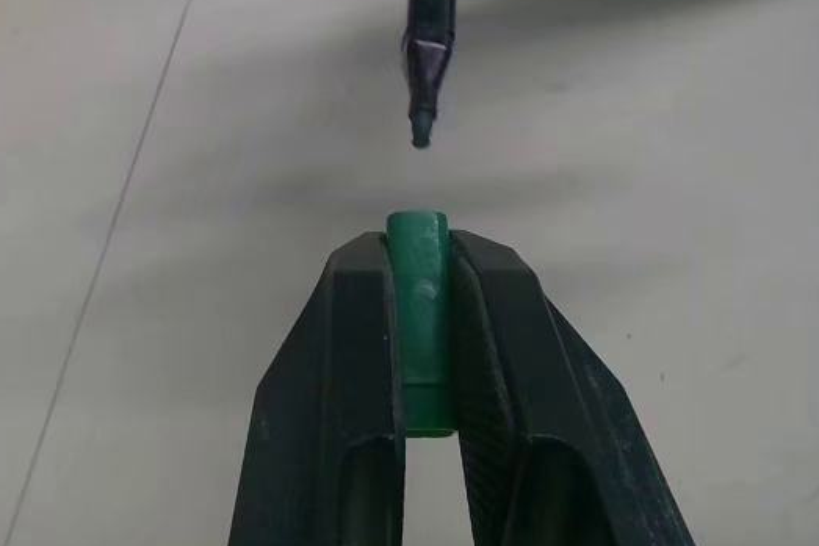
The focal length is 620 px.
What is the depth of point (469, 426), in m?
0.08
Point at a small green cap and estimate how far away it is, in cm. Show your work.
Location: (417, 296)
Opposite edges: (416, 211), (422, 436)
Size in the image = √((422 - 416)² + (436 - 211)²) = 225 px
True size ≈ 3.2 cm
Distance from the camera = focal length · true size / size in the image = 620 · 3.2 / 225 = 8.8 cm
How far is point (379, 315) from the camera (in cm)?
7.1
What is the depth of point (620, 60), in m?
0.23
